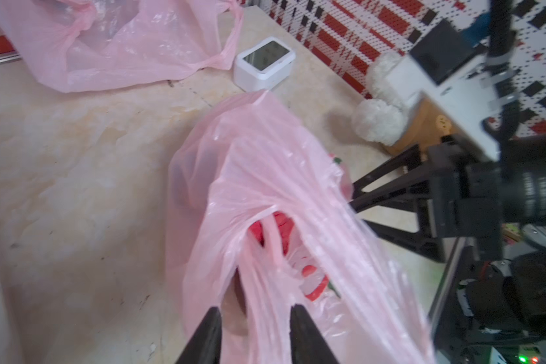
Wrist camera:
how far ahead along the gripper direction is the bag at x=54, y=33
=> 0.274 m
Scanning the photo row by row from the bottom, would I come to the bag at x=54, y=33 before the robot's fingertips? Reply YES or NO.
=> NO
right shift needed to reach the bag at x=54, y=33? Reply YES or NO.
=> NO
